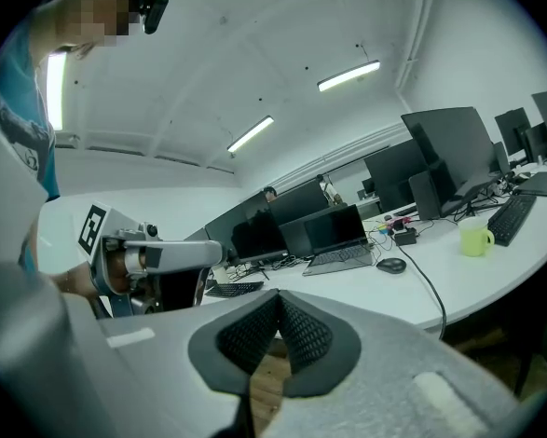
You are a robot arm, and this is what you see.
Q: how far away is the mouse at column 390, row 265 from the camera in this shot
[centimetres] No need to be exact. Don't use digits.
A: Thirty-five centimetres.
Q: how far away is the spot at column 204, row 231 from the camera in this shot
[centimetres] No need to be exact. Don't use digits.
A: One hundred seven centimetres.
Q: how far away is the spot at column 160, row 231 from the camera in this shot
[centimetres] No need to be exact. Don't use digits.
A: Two hundred twenty centimetres.
